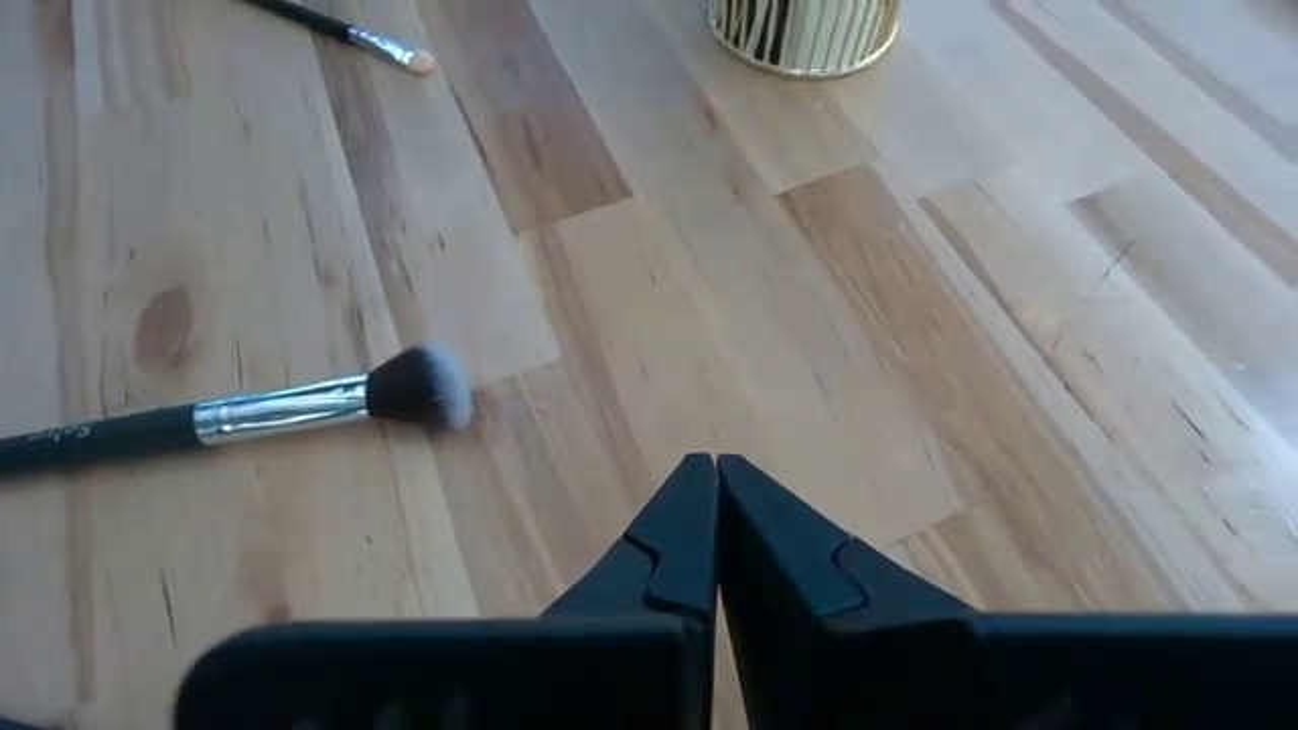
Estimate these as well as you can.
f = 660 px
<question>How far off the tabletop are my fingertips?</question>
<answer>2.6 inches</answer>
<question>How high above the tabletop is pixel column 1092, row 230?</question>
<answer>0.0 inches</answer>
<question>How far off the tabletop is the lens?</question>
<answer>6.7 inches</answer>
